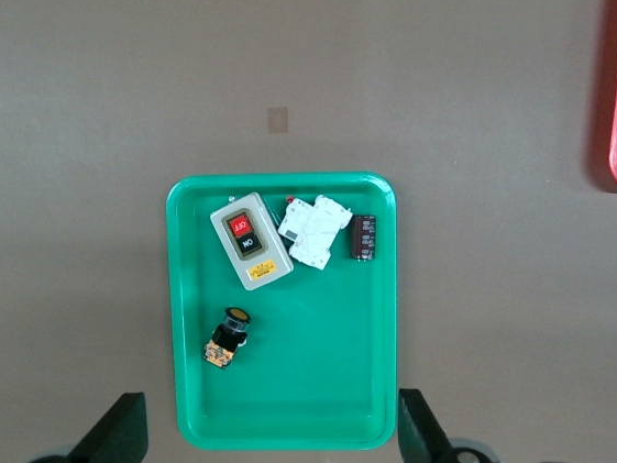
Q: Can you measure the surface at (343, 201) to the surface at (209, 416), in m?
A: 0.318 meters.
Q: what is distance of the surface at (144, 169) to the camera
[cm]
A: 51.2 centimeters.
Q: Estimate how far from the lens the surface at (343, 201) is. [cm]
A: 50.6 centimeters.
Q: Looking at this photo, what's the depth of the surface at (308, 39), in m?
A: 0.495 meters.
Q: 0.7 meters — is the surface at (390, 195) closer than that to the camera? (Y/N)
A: Y.
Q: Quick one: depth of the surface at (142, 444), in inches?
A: 5.6 inches.
